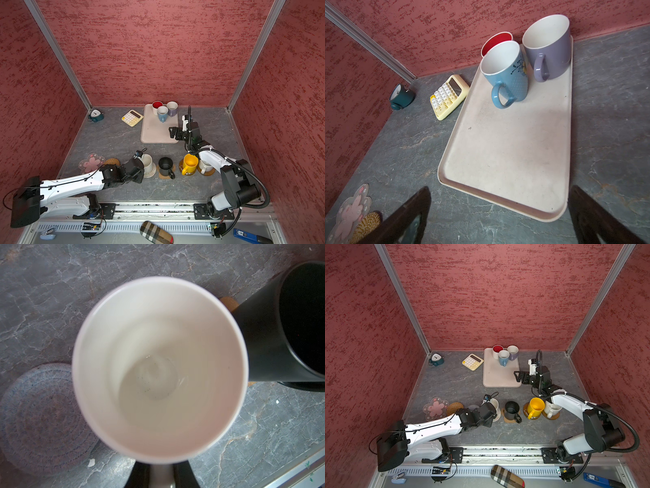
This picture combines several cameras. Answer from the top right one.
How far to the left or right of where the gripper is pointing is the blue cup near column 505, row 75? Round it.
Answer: 0.02m to the right to line up with the blue cup near column 505, row 75.
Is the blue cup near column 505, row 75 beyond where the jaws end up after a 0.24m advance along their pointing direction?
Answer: No
